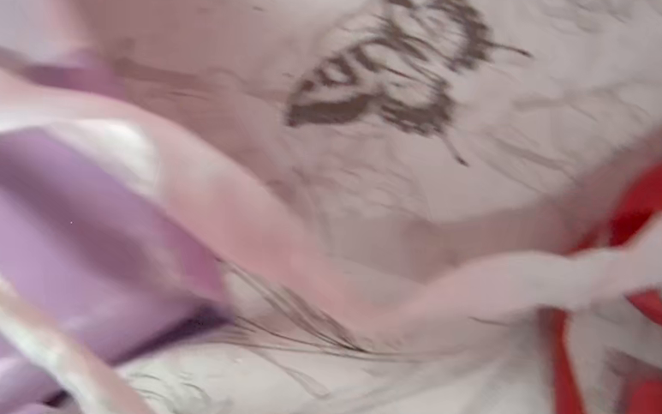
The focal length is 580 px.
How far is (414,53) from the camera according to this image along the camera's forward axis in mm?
224

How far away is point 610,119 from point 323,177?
0.111 meters

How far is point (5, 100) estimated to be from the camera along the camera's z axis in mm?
105

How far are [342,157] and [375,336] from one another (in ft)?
0.197

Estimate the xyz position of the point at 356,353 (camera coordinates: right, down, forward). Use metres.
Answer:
(0.007, 0.048, 0.204)

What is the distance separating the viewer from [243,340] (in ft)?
0.636

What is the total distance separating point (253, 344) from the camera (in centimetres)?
19.5

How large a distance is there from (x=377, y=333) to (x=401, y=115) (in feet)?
0.241

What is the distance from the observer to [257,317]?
7.72 inches

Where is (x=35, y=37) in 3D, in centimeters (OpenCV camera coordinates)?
(-6.2, -3.3, 11.4)

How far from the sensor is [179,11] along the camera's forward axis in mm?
202

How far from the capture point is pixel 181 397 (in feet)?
0.609

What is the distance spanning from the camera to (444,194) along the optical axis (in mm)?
221

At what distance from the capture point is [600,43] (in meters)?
0.245

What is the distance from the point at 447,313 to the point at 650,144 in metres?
0.105

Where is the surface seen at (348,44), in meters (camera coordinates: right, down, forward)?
(0.004, -0.054, 0.218)

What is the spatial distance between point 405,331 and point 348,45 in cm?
9.7

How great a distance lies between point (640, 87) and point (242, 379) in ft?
0.590
